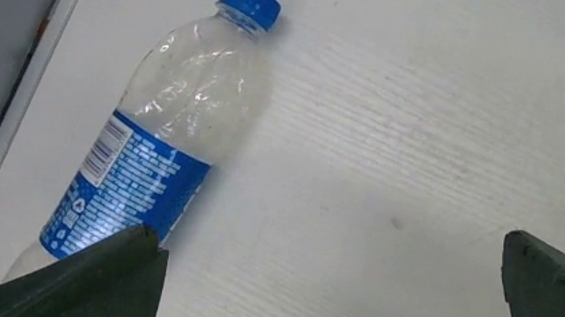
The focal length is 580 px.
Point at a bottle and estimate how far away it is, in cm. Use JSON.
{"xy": [196, 92], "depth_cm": 32.1}
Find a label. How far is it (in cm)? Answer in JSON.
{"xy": [137, 181], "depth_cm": 28.2}
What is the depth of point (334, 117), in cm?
33.0
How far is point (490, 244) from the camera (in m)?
0.32
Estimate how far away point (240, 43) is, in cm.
31.8
